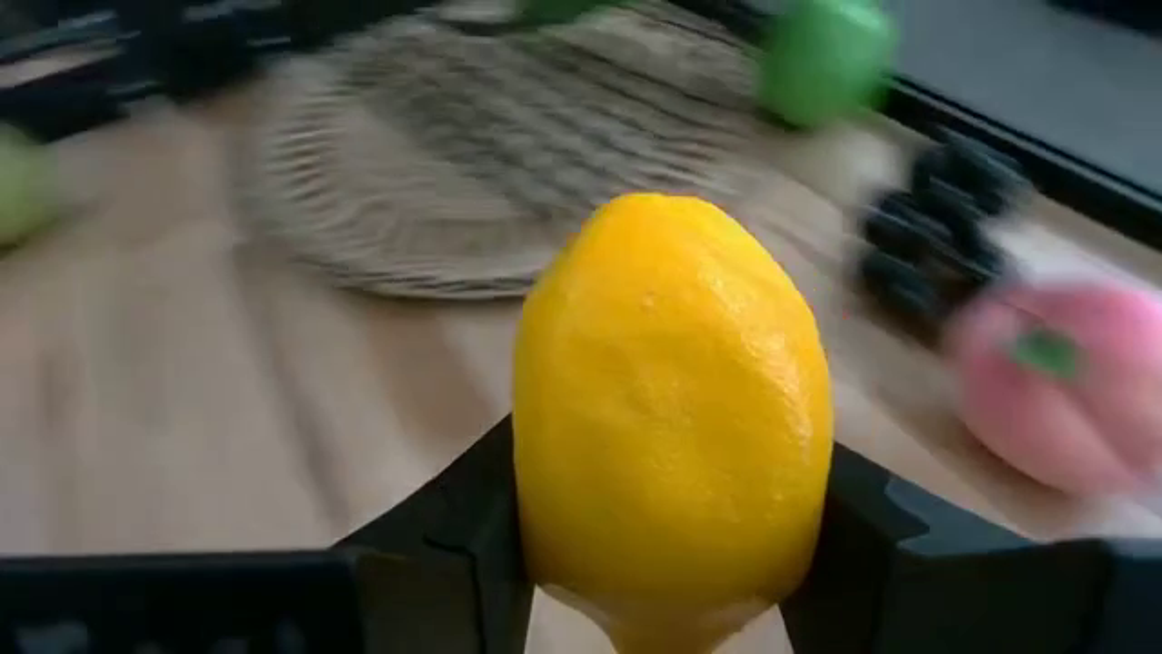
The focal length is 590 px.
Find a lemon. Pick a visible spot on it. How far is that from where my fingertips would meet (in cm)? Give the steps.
Where the fingertips would meet: pixel (649, 428), depth ≈ 10.9 cm
Lemon: pixel (672, 422), depth ≈ 7.1 cm
Forward = object depth - fingertip depth = 7.1 - 10.9 = -3.8 cm
Right of the fingertips ≈ -0.1 cm
Down from the fingertips ≈ -0.7 cm
Total distance = √(forward² + right² + down²) = √((-3.8)² + (-0.1)² + (-0.7)²) = 3.9 cm
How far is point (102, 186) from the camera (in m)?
0.405
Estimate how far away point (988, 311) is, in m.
0.224
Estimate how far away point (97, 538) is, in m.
0.246
